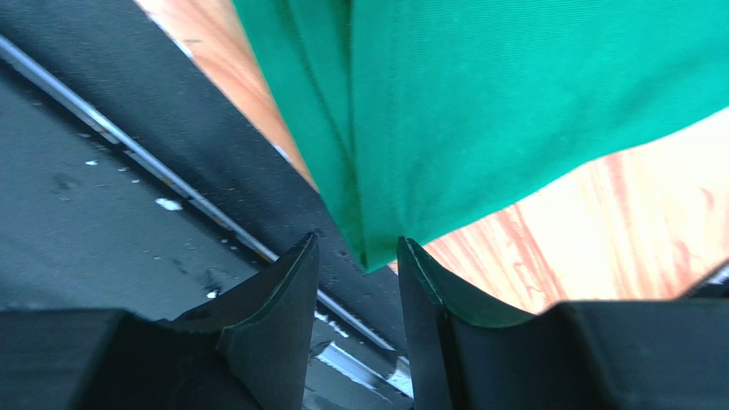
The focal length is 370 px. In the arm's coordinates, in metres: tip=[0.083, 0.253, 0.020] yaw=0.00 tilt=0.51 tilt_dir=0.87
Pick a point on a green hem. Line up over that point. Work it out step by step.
Green hem: at (376, 247)
Going straight down, the gripper lands at: (356, 243)
Gap right in the picture ≈ 0.008 m
Gap up in the picture ≈ -0.003 m
Picture right, in the arm's axes = (cos(yaw), sin(yaw)) = (cos(0.00), sin(0.00)) = (1.000, 0.000)
Picture up, in the arm's axes = (-sin(yaw), cos(yaw)) = (0.000, 1.000)
Move = gap right · picture right + gap up · picture up = 0.008 · (1.000, 0.000) + (-0.003) · (0.000, 1.000) = (0.008, -0.003) m
Goal = tip + move = (0.083, 0.253) + (0.008, -0.003) = (0.091, 0.250) m
Length of the move = √(0.008² + (-0.003)²) = 0.009 m
Lined up to begin with (within 0.02 m)? 0.009 < 0.02, so yes
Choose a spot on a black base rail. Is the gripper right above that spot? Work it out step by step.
Black base rail: at (103, 171)
Going straight down, the gripper lands at: (356, 243)
Gap right in the picture ≈ -0.081 m
Gap up in the picture ≈ 0.042 m
Picture right, in the arm's axes = (cos(yaw), sin(yaw)) = (cos(0.00), sin(0.00)) = (1.000, 0.000)
Picture up, in the arm's axes = (-sin(yaw), cos(yaw)) = (0.000, 1.000)
Move = gap right · picture right + gap up · picture up = -0.081 · (1.000, 0.000) + 0.042 · (0.000, 1.000) = (-0.081, 0.042) m
Goal = tip + move = (0.083, 0.253) + (-0.081, 0.042) = (0.002, 0.295) m
Length of the move = √((-0.081)² + 0.042²) = 0.091 m
Lined up (within 0.02 m)? 0.091 ≥ 0.02, so no
